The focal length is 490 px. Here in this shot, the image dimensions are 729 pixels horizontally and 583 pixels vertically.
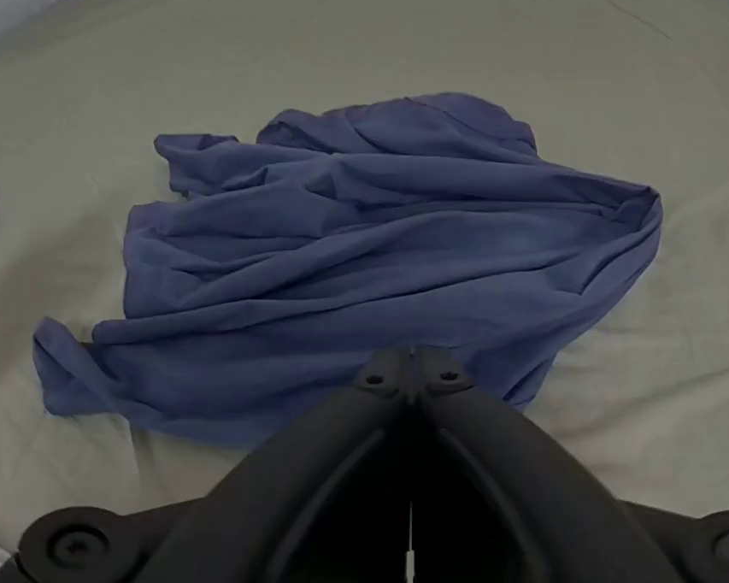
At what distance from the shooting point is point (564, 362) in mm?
286

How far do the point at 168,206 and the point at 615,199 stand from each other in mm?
333

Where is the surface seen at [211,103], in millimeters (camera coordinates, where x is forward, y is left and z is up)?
(517, 183, 209)

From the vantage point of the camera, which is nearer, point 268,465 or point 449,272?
point 268,465

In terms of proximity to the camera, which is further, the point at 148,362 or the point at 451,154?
the point at 451,154

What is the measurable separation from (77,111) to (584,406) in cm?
64.3

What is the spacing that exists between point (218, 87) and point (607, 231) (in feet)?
1.53

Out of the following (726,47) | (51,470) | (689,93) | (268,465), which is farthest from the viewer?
(726,47)

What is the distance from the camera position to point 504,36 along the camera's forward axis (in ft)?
1.86

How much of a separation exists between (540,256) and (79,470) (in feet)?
1.02

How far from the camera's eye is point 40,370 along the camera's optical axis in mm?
288

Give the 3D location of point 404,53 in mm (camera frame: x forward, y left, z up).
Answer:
(555, -48, 297)

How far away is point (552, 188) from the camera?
0.31 metres

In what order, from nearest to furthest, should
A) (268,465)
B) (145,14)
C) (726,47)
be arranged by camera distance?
(268,465), (726,47), (145,14)

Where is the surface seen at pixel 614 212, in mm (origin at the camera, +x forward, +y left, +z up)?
(301, -170, 47)

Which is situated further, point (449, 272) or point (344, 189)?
point (344, 189)

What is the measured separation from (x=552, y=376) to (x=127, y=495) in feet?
0.84

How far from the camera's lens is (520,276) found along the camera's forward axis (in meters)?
0.27

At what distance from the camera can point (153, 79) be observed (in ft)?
1.88

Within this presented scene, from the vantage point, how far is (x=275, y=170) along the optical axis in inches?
13.94

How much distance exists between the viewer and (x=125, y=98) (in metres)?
0.55

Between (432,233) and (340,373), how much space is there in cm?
10.5

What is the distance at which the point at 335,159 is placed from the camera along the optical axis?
1.122ft
